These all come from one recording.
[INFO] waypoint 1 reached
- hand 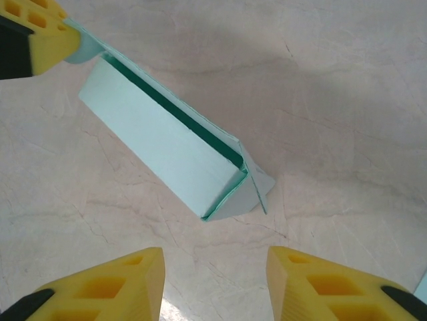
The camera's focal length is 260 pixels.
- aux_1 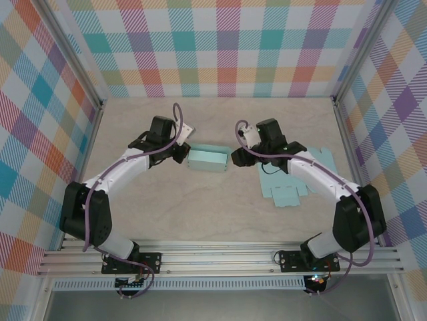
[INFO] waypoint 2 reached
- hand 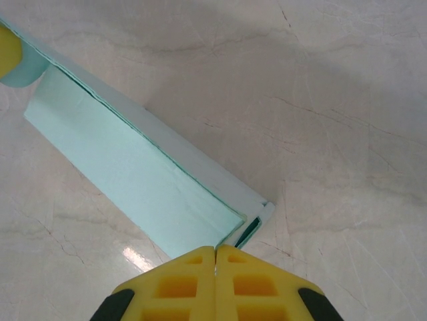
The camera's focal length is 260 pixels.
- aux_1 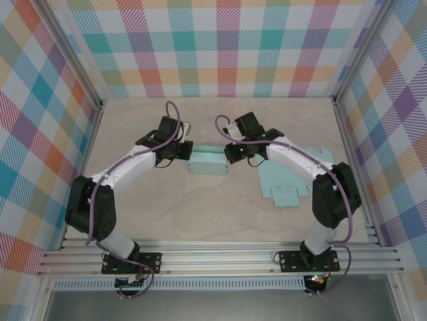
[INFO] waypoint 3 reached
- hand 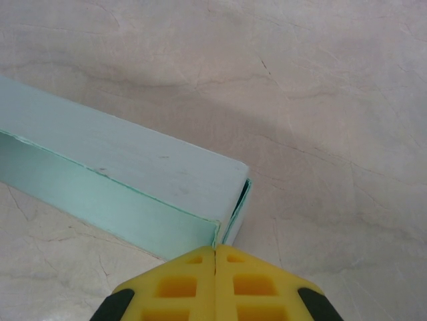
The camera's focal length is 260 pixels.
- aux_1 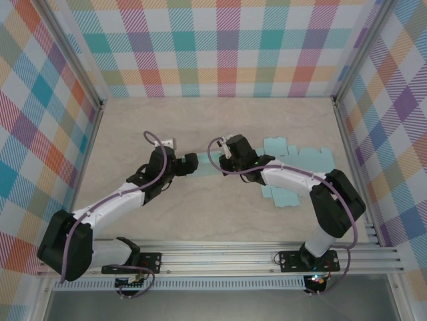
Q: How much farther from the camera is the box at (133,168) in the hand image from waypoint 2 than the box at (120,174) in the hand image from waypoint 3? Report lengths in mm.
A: 30mm
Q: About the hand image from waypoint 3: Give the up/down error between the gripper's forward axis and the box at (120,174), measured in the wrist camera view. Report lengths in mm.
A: 24mm up
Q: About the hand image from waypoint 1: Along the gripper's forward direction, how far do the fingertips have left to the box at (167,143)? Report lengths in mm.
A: 89mm
